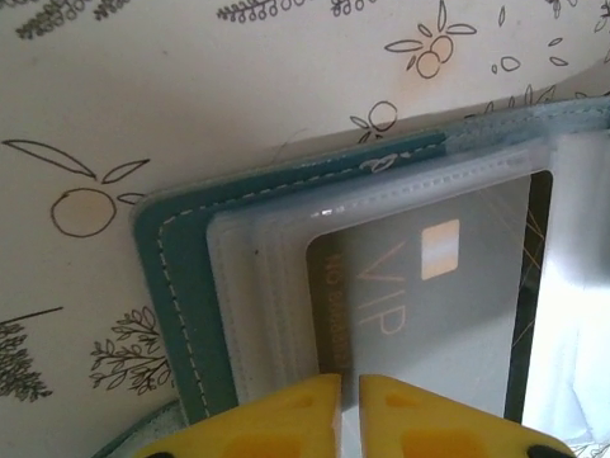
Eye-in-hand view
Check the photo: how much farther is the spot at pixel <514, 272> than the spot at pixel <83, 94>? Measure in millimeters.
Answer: Around 33 millimetres
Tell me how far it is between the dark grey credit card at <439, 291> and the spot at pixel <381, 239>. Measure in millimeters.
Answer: Around 20 millimetres
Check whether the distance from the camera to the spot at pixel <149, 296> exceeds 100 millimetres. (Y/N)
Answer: N
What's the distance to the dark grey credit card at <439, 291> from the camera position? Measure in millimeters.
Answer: Around 95 millimetres
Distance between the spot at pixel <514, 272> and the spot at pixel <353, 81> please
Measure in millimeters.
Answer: Around 53 millimetres
